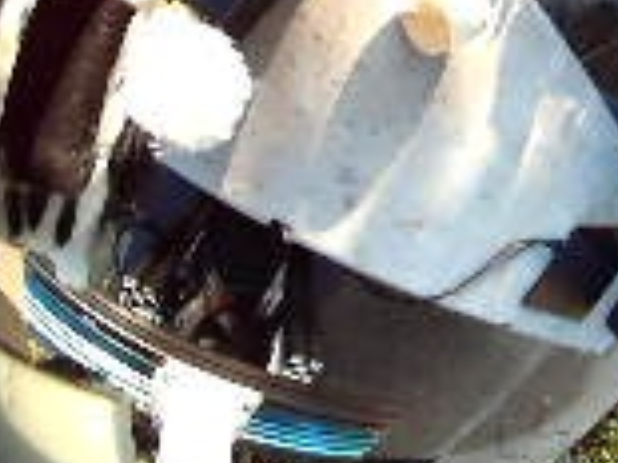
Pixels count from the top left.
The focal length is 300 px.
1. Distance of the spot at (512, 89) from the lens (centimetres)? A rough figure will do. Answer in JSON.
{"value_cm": 39}
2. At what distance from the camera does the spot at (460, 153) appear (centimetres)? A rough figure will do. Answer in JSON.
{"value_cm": 45}
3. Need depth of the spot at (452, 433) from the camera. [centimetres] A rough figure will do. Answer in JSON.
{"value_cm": 178}
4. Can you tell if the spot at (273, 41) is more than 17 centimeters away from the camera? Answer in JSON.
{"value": true}
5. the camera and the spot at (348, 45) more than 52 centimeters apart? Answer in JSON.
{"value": false}
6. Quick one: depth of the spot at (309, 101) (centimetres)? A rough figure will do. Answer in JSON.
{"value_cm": 42}
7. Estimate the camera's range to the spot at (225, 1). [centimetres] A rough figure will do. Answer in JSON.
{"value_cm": 36}
